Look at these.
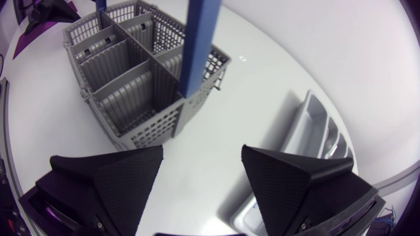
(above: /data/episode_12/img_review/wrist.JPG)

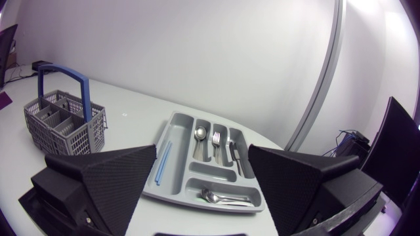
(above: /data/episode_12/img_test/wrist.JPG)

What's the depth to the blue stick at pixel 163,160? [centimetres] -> 38.0 centimetres
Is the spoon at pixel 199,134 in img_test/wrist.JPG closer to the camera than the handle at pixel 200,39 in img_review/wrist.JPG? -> No
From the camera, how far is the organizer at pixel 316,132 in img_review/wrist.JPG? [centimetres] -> 29.1 centimetres
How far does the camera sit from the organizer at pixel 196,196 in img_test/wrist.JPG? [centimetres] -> 30.4 centimetres
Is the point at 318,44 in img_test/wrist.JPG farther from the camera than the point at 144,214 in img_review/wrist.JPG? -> Yes
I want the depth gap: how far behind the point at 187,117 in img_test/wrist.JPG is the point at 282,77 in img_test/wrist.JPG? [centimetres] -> 18.7 centimetres
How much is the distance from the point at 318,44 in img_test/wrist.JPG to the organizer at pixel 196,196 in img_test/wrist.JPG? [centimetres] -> 101.5 centimetres
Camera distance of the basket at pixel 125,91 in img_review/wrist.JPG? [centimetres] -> 16.0 centimetres
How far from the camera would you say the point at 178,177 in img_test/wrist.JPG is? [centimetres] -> 34.3 centimetres
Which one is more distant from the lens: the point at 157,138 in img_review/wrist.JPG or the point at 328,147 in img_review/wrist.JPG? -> The point at 328,147 in img_review/wrist.JPG
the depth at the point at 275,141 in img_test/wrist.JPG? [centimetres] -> 90.7 centimetres
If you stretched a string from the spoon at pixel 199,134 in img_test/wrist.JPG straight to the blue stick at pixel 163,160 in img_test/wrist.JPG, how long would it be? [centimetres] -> 19.1 centimetres
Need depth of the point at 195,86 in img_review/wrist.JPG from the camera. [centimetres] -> 13.4 centimetres
